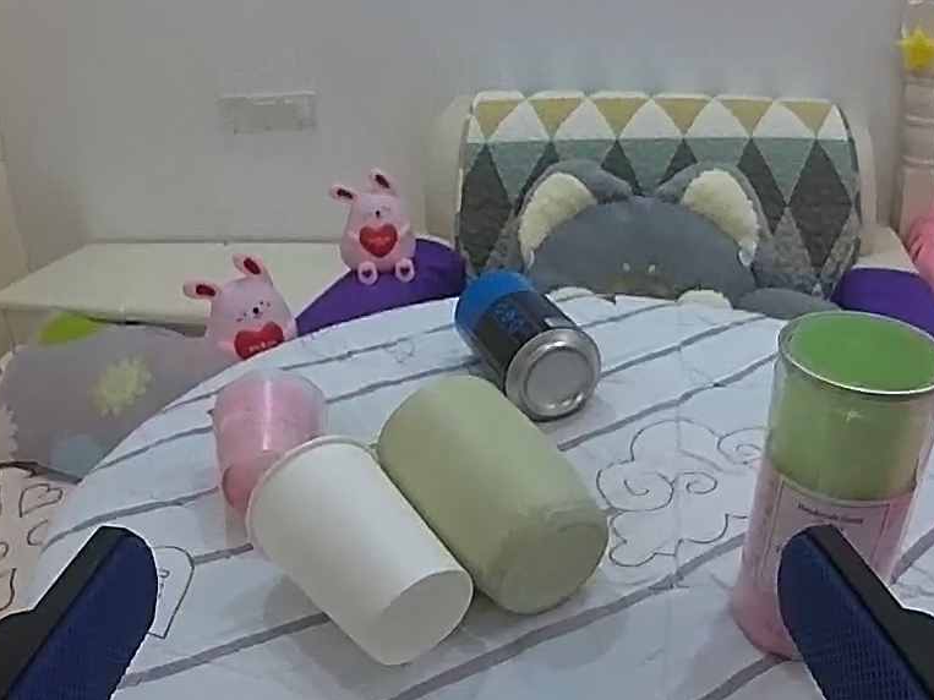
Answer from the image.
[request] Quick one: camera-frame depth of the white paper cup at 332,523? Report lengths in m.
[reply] 0.298m
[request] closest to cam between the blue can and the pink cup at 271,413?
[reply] the pink cup
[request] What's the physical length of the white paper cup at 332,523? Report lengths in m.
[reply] 0.104m
